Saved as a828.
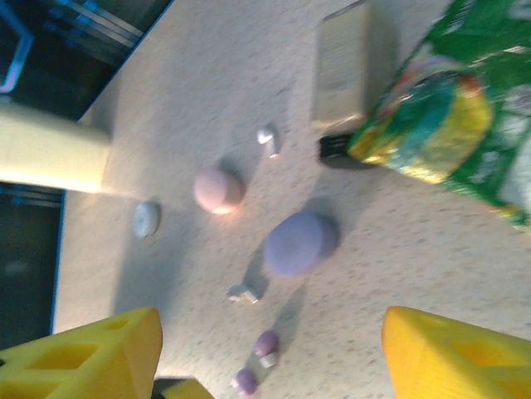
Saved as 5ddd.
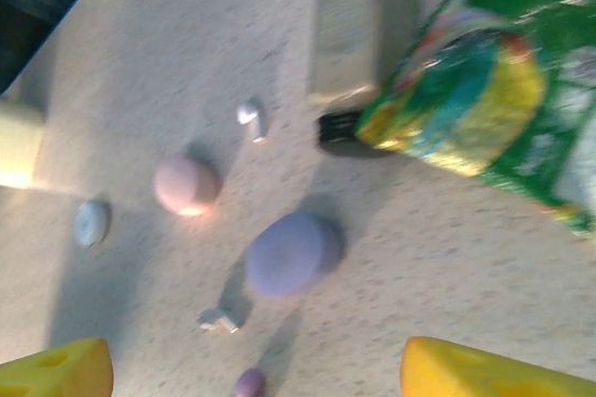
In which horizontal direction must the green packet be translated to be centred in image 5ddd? left
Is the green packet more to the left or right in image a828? right
